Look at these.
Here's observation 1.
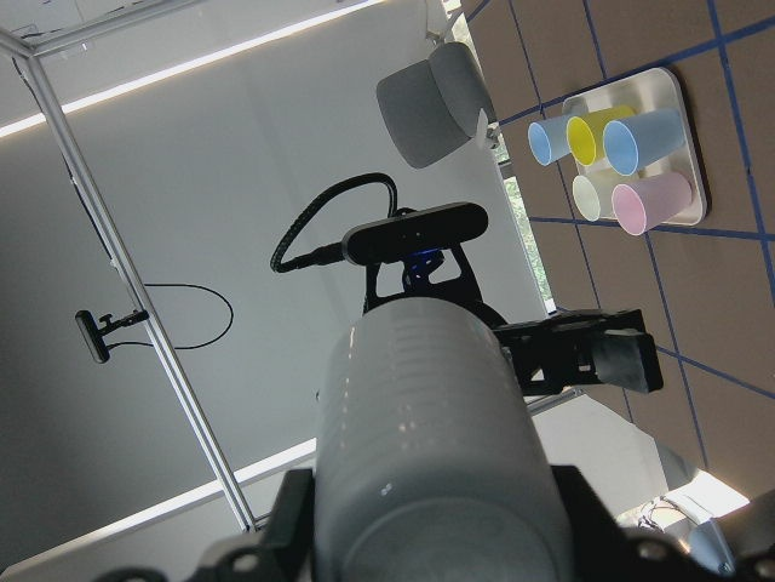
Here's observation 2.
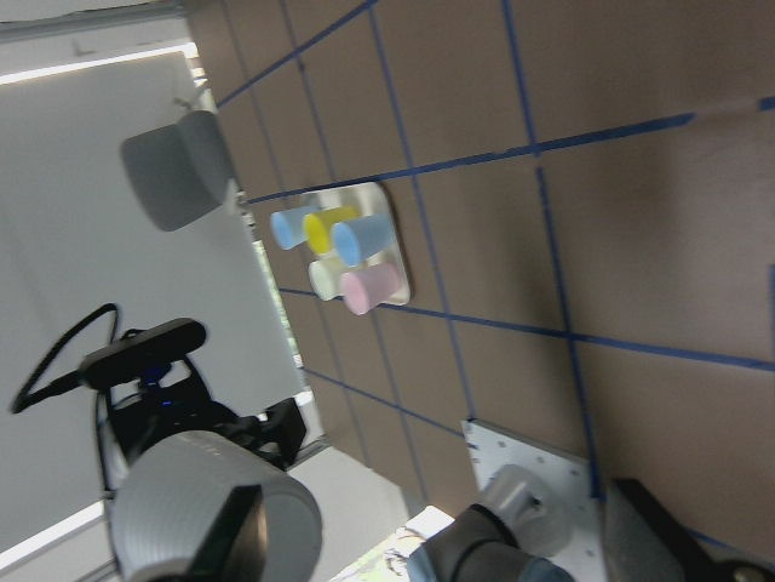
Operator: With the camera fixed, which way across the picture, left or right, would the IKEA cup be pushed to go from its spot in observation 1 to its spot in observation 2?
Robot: left
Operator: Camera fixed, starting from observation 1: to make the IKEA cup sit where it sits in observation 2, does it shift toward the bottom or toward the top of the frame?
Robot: toward the bottom
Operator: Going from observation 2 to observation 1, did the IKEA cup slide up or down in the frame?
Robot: up
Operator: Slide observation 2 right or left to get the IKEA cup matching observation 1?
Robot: right
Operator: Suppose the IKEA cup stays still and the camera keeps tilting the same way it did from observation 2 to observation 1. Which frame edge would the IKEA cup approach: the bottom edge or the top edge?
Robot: the top edge
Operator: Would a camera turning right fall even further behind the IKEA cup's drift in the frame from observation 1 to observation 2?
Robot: yes
